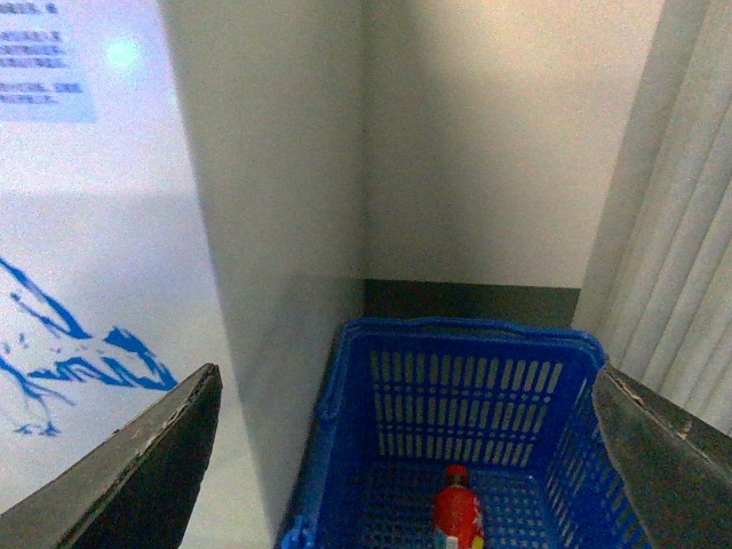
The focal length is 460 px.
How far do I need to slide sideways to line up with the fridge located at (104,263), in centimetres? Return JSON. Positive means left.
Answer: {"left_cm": 13.7}
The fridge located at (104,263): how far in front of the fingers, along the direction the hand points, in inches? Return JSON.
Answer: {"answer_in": 4.8}
